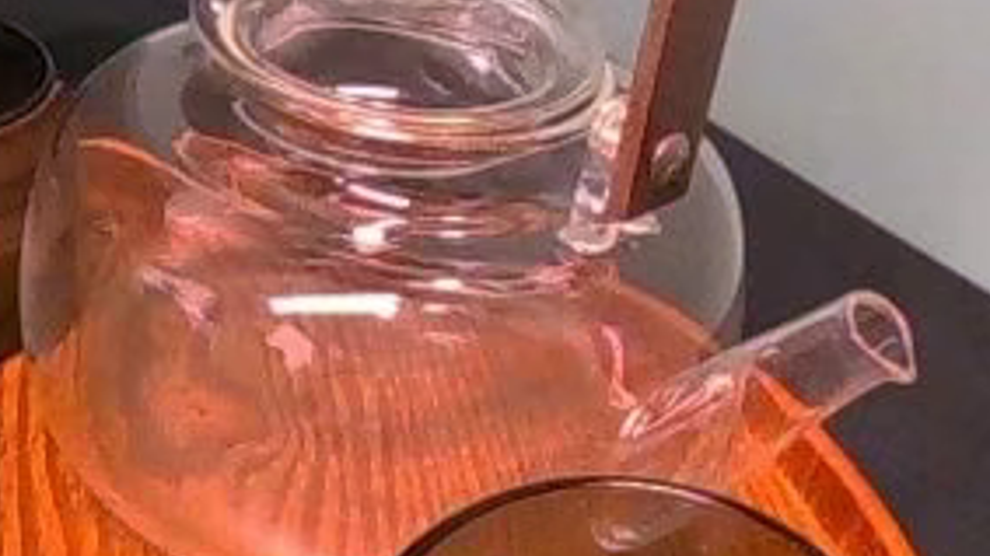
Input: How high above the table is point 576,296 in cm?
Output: 7.2 centimeters
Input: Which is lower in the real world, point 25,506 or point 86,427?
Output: point 25,506
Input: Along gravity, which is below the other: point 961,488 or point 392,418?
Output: point 961,488
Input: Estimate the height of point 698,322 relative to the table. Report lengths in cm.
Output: 6.5 centimeters
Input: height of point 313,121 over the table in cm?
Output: 9.2 centimeters
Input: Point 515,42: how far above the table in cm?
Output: 10.1 centimeters
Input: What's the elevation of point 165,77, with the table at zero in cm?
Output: 8.3 centimeters
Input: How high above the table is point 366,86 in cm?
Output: 9.5 centimeters
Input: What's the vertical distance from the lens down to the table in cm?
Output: 19.8 centimeters
